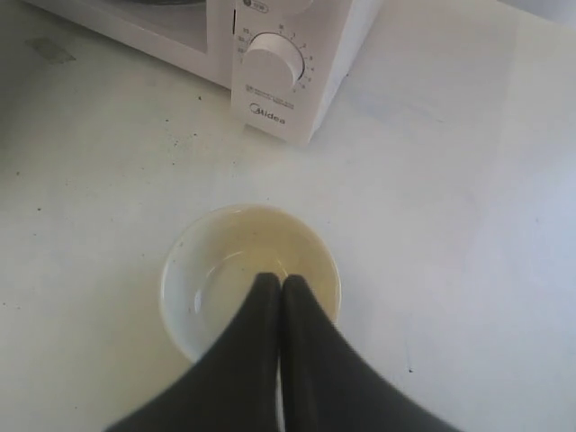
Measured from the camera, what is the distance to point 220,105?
1.599 ft

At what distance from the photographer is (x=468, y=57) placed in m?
0.582

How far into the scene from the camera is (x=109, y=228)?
1.300 ft

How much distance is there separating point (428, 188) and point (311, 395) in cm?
41.9

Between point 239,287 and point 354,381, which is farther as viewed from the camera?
point 239,287

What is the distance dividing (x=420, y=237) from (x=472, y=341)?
0.331ft

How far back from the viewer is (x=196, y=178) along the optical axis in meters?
0.434

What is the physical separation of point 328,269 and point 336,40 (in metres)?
0.169

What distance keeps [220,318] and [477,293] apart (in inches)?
9.02

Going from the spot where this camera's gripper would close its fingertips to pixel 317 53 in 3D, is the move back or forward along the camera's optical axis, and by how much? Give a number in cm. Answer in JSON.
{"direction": "forward", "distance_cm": 20.1}

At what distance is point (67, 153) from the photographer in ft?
1.419

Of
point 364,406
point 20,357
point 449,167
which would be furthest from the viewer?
point 449,167

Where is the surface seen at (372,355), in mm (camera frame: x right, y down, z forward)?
(69, 130, 362)

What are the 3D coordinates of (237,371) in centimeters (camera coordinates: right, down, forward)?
(-0.8, 2.9, 7.4)

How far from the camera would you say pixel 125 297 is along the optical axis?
0.365 metres

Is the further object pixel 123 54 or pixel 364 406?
pixel 123 54

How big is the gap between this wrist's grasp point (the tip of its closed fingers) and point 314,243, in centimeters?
23.7

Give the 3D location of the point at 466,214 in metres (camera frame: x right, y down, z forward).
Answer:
(0.180, 0.019, 0.447)

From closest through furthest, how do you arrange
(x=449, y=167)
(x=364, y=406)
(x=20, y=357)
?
(x=364, y=406) → (x=20, y=357) → (x=449, y=167)

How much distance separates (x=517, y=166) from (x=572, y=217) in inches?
2.93

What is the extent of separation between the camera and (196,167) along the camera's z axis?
441mm

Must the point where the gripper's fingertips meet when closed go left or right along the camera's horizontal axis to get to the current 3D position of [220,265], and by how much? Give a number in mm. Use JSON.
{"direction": "left", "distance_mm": 56}

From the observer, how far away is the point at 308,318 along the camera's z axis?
0.094 m

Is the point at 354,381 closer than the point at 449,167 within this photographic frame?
Yes

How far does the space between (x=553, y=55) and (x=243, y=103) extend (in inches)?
17.99

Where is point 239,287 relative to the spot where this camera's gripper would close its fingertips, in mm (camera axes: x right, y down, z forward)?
(-39, 46, 256)

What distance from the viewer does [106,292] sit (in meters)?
0.366
